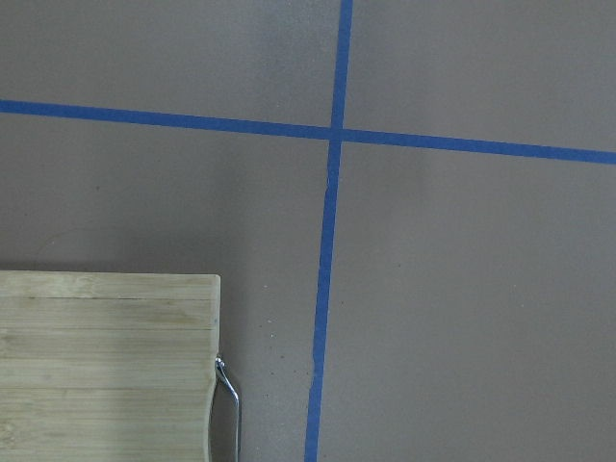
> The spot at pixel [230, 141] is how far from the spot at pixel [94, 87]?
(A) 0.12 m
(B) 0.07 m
(A)
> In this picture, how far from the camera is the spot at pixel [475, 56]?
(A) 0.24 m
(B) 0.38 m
(B)
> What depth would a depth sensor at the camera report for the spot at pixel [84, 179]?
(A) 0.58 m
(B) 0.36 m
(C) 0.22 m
(B)
